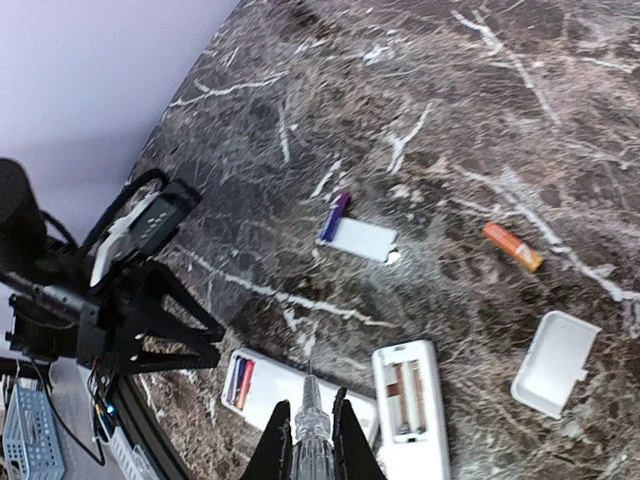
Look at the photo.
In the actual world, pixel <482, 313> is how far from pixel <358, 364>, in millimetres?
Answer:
91 millimetres
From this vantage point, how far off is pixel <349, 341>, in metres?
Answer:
0.236 metres
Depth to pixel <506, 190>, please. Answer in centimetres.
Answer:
20.3 centimetres
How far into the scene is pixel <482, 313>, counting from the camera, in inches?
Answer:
7.5 inches
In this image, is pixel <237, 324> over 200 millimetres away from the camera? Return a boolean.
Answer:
true
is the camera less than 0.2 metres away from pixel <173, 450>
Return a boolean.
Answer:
false
